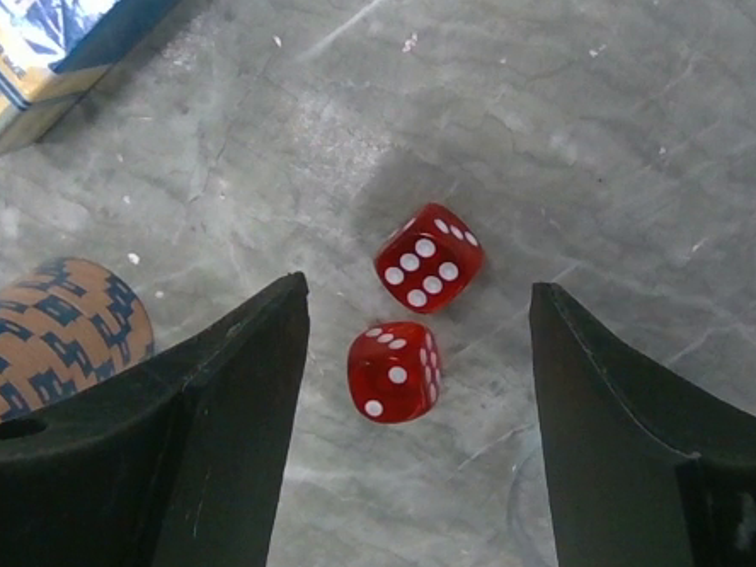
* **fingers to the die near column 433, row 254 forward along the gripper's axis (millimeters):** 8
